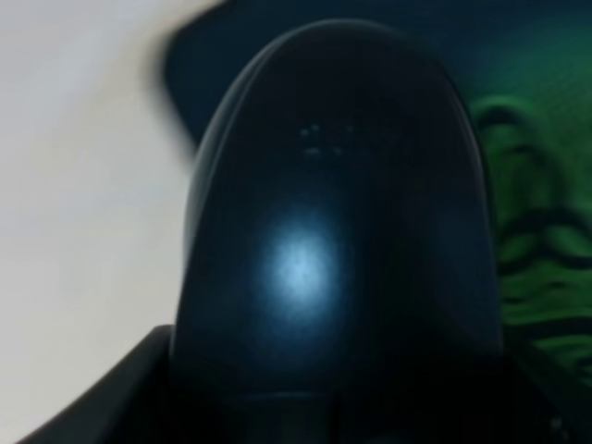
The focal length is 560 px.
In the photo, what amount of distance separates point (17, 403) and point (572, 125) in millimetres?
239

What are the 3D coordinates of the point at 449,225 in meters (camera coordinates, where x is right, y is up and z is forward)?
(0.025, -0.001, 0.092)

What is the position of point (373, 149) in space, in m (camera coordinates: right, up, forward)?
(0.013, 0.011, 0.091)

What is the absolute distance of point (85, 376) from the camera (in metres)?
0.22

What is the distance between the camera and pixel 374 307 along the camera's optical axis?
3.48 inches

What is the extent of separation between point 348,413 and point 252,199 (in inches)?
1.45

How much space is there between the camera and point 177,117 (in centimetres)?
21.1

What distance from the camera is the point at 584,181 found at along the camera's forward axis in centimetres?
22.2

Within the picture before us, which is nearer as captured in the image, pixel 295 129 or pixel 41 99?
pixel 295 129

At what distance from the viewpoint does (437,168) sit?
0.09m

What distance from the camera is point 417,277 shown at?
8.9cm

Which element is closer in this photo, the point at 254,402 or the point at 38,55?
the point at 254,402

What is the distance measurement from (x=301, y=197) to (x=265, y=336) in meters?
0.02

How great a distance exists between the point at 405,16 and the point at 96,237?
143 millimetres

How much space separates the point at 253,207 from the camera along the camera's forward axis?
90mm

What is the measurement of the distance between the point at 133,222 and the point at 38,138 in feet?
0.15

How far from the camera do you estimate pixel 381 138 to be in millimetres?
91

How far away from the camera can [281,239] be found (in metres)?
0.09

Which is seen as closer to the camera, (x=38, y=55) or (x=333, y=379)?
(x=333, y=379)

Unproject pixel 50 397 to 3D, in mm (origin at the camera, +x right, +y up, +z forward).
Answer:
(-94, -68, 218)
